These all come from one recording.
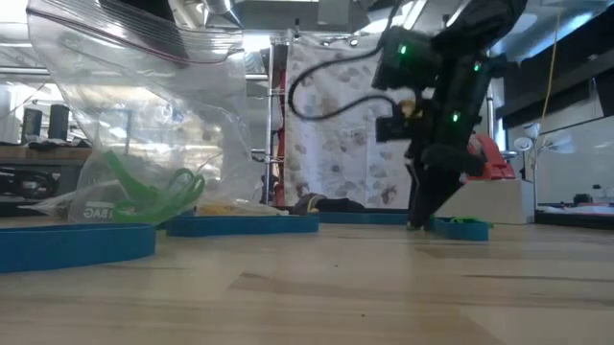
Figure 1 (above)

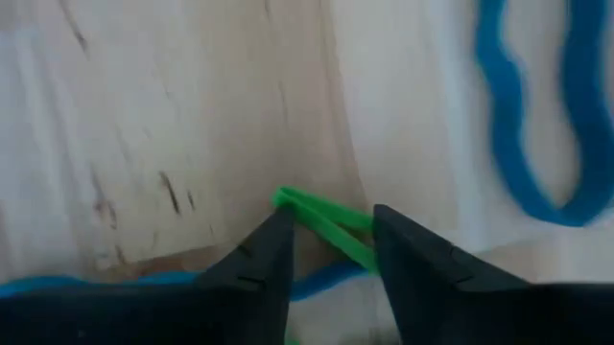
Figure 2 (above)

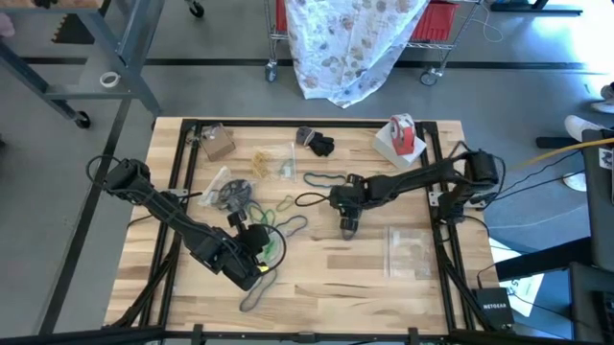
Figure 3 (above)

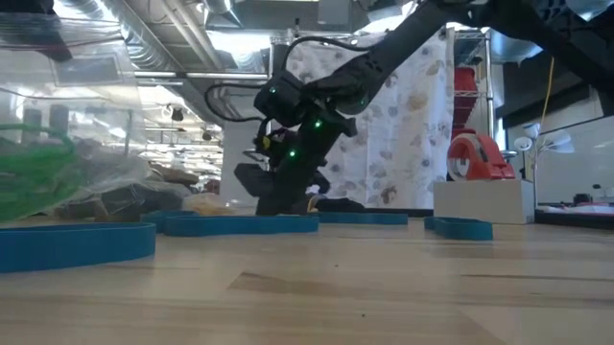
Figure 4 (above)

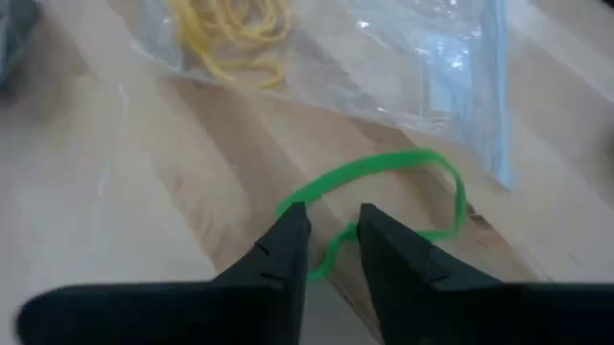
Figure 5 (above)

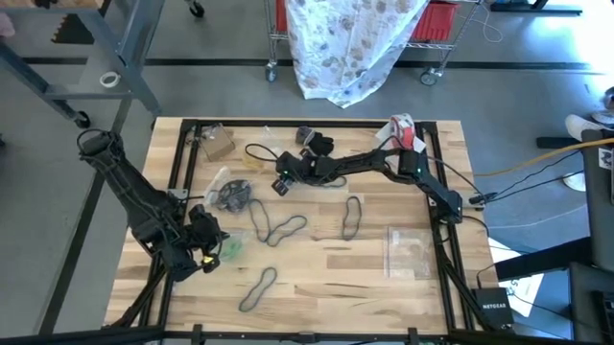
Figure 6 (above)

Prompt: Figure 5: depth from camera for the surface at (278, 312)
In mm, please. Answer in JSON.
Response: {"result_mm": 54}

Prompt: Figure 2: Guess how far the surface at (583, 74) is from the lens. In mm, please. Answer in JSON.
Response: {"result_mm": 125}

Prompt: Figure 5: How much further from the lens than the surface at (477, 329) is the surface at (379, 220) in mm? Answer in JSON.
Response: {"result_mm": 44}

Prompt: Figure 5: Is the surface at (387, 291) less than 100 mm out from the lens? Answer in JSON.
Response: {"result": true}

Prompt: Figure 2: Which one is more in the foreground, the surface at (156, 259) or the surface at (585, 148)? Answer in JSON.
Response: {"result": "surface at (156, 259)"}

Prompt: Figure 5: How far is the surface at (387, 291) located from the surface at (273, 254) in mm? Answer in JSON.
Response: {"result_mm": 34}

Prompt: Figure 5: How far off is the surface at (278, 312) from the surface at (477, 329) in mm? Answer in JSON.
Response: {"result_mm": 32}

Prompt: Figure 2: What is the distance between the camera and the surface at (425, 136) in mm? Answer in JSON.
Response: {"result_mm": 120}

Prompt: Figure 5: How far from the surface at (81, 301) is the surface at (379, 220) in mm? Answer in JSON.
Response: {"result_mm": 74}

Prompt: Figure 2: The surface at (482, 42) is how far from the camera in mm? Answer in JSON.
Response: {"result_mm": 120}

